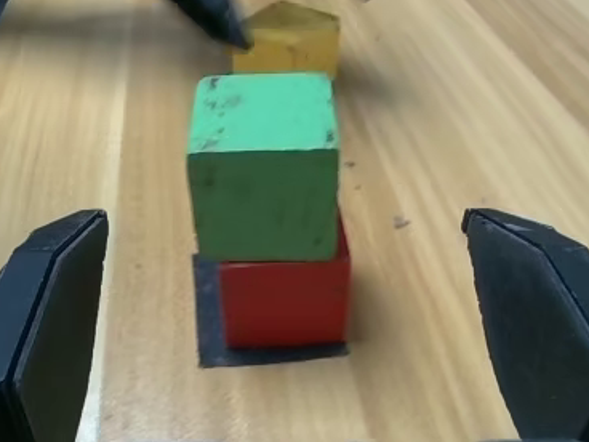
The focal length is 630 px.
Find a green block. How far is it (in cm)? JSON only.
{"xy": [263, 152], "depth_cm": 15.9}
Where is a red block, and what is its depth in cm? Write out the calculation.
Position in the image: (277, 303)
Opposite edges: (221, 293), (350, 279)
Span in the image = √((350 − 221)² + (293 − 279)²) = 130 px
Physical span ≈ 3.9 cm
Depth = focal length × physical span / span in the image = 630 × 3.9 / 130 = 18.9 cm
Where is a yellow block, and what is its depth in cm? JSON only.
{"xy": [295, 36], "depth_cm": 29.6}
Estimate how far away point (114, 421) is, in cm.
18.7
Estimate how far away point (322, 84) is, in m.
0.179
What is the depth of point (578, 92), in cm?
31.4
